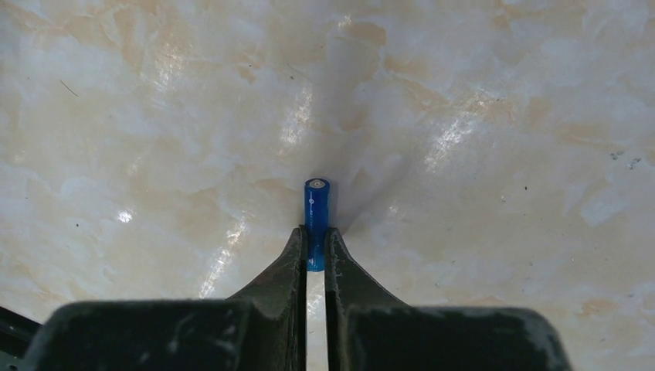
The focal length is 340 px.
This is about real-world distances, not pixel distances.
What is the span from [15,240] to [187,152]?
0.410 feet

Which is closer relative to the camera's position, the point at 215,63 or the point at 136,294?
the point at 215,63

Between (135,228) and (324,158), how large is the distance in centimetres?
10.3

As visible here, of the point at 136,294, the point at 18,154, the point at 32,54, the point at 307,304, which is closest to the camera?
the point at 307,304

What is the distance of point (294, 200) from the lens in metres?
0.14

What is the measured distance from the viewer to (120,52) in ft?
0.41

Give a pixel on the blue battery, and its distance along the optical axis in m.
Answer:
(317, 202), 0.137 m

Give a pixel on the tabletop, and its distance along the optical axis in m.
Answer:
(501, 115), 0.118 m

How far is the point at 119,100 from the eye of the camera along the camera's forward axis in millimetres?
133

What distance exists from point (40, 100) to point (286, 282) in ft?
0.44

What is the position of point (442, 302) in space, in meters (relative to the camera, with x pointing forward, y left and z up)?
(0.163, -0.056, -0.056)

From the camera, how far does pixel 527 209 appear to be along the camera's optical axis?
134 mm

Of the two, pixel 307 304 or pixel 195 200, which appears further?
pixel 195 200

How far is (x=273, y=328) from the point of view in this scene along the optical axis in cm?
4.5

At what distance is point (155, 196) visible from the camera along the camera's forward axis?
0.15 m

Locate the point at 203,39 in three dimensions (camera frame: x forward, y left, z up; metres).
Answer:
(0.118, 0.044, 0.053)

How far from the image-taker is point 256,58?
11.9cm

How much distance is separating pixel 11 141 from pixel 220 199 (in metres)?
0.10

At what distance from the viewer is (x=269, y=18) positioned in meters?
0.11
